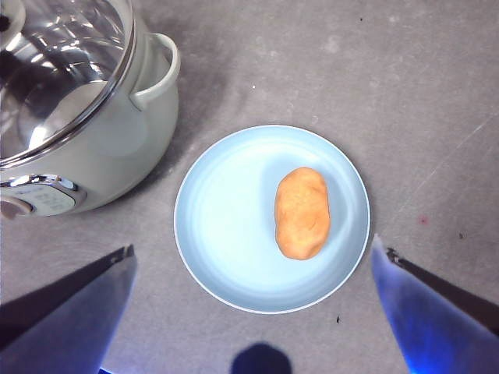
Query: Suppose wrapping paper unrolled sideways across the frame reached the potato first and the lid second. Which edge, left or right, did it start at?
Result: Right.
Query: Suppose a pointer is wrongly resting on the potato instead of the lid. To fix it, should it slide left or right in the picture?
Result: Left.
